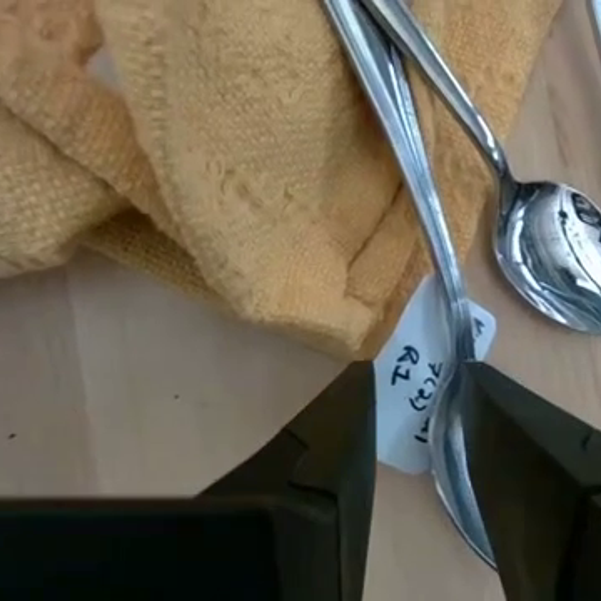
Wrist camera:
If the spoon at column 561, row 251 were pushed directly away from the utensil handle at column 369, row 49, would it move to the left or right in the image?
right
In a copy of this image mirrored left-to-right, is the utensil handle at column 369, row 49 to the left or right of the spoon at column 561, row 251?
right
